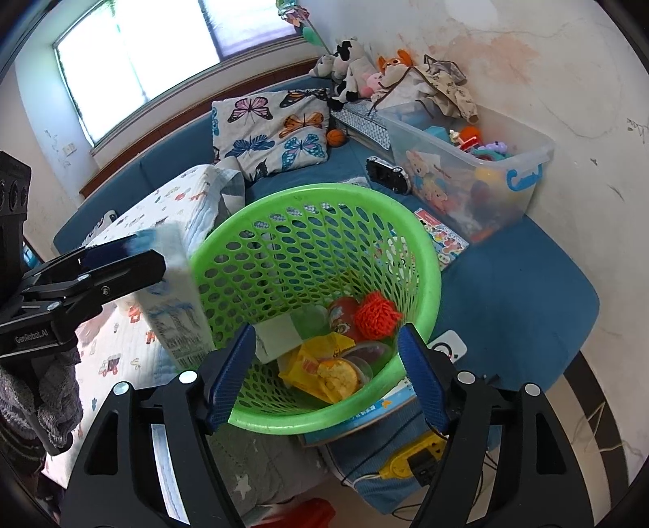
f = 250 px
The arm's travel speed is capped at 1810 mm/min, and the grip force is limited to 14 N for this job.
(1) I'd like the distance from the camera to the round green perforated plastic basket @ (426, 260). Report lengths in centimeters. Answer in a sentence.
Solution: The scene depth at the round green perforated plastic basket @ (426, 260) is 19.5 cm.
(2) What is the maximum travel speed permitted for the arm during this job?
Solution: The maximum permitted travel speed is 1810 mm/min.
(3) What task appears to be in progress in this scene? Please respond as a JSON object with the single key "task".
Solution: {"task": "sorting or tidying items using a basket"}
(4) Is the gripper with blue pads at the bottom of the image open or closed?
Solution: It is open.
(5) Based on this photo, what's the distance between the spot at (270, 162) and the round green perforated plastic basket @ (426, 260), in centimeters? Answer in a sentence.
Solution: In the real scene, the spot at (270, 162) and the round green perforated plastic basket @ (426, 260) are separated by 99.3 cm, point to point.
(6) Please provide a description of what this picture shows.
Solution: A gripper with blue pads faces a green perforated basket holding several colourful items on a blue sofa, with a butterfly-patterned cushion and a clear bin of toys behind it.
